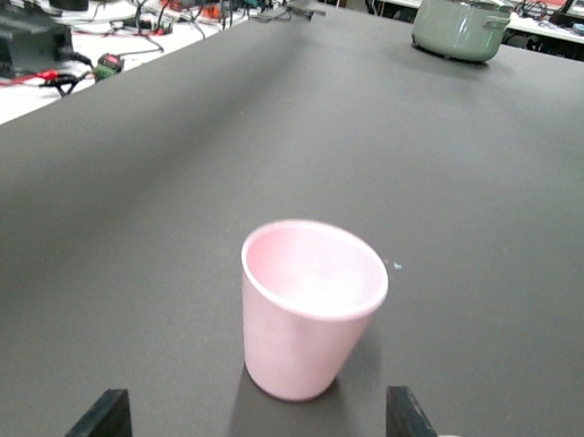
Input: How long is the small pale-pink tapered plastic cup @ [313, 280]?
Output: 0.098 meters
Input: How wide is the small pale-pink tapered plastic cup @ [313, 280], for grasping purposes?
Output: 0.067 meters
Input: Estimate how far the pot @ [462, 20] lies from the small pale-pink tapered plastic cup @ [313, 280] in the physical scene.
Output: 1.135 meters
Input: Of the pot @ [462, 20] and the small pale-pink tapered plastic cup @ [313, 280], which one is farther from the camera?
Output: the pot
